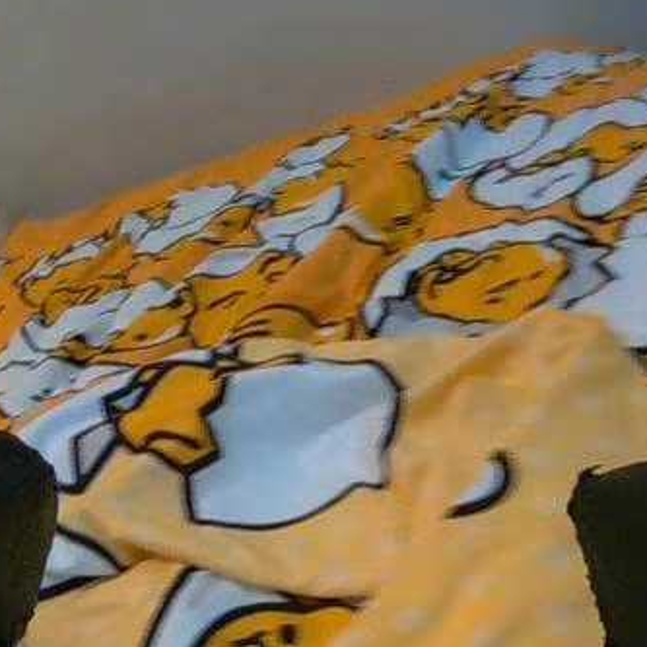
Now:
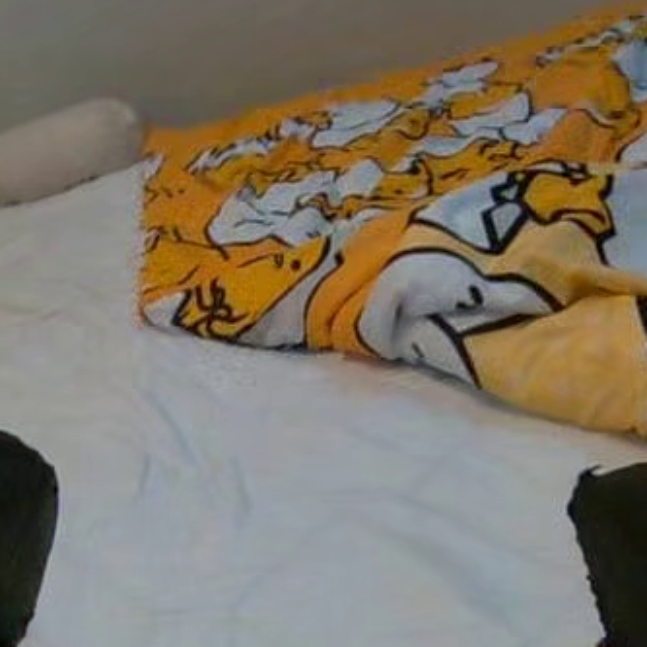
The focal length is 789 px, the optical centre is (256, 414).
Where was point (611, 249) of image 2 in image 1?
[203, 483]
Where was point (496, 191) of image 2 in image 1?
[110, 400]
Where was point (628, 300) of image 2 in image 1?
[174, 572]
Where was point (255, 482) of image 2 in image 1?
out of view
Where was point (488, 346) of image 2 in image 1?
[37, 621]
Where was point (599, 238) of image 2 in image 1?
[188, 470]
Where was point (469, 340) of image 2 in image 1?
hidden
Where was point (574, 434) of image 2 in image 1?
out of view
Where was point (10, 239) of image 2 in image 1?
out of view
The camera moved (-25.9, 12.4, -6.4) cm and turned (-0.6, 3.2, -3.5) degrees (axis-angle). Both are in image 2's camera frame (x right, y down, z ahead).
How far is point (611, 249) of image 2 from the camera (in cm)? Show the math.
Same point in image 1: (203, 483)
Lens distortion: small
Without the rotation = (203, 483) rotated by (0.6, -3.2, 3.5) degrees = (155, 470)
Shift in x = 155 − 611 = -456 px
Pixels from centre = 155 − 256 = -101 px
Depth = (focal length × move right − pixels from centre × move ahead) / shift = (789 × (-25.9) − (-101) × (-6.4)) / (-456) = (-20435.1 − 646.4) / (-456) = -21081.5 / (-456) = 46.2 cm
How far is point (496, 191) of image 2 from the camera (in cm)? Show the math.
Same point in image 1: (110, 400)
Lens distortion: small
Without the rotation = (110, 400) rotated by (0.6, -3.2, 3.5) degrees = (65, 381)
Shift in x = 65 − 496 = -431 px
Pixels from centre = 65 − 256 = -191 px
Depth = (focal length × move right − pixels from centre × move ahead) / shift = (789 × (-25.9) − (-191) × (-6.4)) / (-431) = (-20435.1 − 1222.4) / (-431) = -21657.5 / (-431) = 50.2 cm
